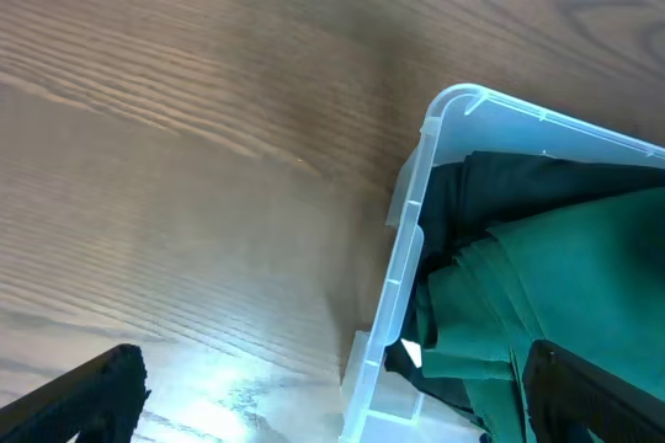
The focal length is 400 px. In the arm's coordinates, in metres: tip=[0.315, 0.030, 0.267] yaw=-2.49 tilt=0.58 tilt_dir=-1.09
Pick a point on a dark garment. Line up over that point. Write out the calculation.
Dark garment: at (499, 188)
Going straight down, the gripper lands at: (290, 292)
Gap right in the image ≈ 0.160 m
Gap up in the image ≈ 0.087 m
Image right, in the arm's axes = (cos(yaw), sin(yaw)) = (cos(-2.49), sin(-2.49)) = (-0.795, -0.606)
Image up, in the arm's axes = (-sin(yaw), cos(yaw)) = (0.606, -0.795)
Move = gap right × image right + gap up × image up = 0.160 × (-0.795, -0.606) + 0.087 × (0.606, -0.795) = (-0.074, -0.166) m
New position = tip + move = (0.315, 0.030) + (-0.074, -0.166) = (0.241, -0.136) m
Distance to move = √((-0.074)² + (-0.166)²) = 0.182 m
Lined up to begin with (within 0.02 m)? 0.182 ≥ 0.02, so no
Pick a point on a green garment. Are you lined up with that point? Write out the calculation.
Green garment: at (584, 252)
Going straight down, the gripper lands at: (290, 292)
Gap right in the image ≈ 0.174 m
Gap up in the image ≈ 0.034 m
Image right, in the arm's axes = (cos(yaw), sin(yaw)) = (cos(-2.49), sin(-2.49)) = (-0.795, -0.606)
Image up, in the arm's axes = (-sin(yaw), cos(yaw)) = (0.606, -0.795)
Move = gap right × image right + gap up × image up = 0.174 × (-0.795, -0.606) + 0.034 × (0.606, -0.795) = (-0.118, -0.132) m
New position = tip + move = (0.315, 0.030) + (-0.118, -0.132) = (0.197, -0.102) m
Distance to move = √((-0.118)² + (-0.132)²) = 0.177 m
Lined up (within 0.02 m)? 0.177 ≥ 0.02, so no
